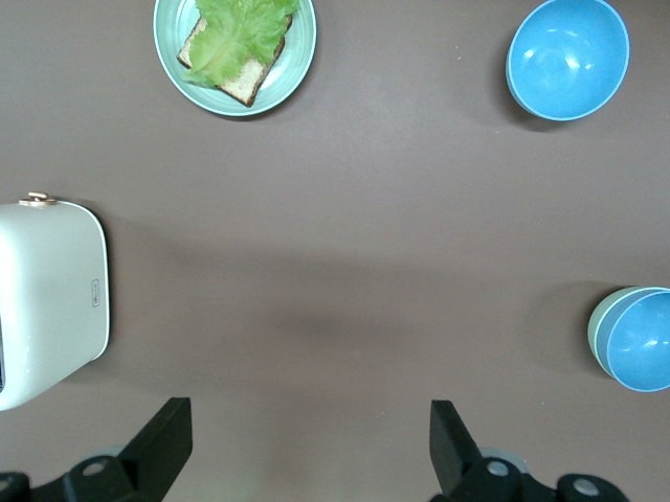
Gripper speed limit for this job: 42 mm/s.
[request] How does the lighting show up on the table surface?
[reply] Soft shadows and faint, blurry reflections spread across the table.
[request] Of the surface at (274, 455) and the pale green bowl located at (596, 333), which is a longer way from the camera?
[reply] the surface at (274, 455)
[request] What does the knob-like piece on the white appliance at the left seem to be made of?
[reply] Shiny metal
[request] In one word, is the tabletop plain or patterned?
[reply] Plain
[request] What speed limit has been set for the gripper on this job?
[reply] 42 mm/s
